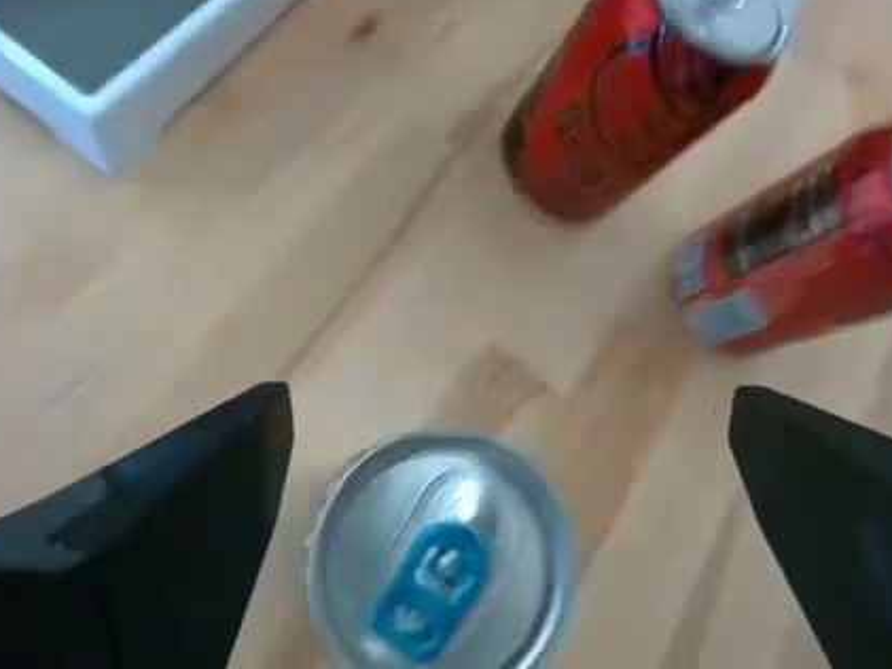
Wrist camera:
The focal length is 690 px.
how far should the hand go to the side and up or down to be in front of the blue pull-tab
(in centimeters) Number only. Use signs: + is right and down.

[-1.3, +3.6]

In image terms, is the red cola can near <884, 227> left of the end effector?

No

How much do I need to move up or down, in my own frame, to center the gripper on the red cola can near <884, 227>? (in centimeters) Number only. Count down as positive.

-0.1

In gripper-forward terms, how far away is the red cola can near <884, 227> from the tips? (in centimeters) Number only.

11.7

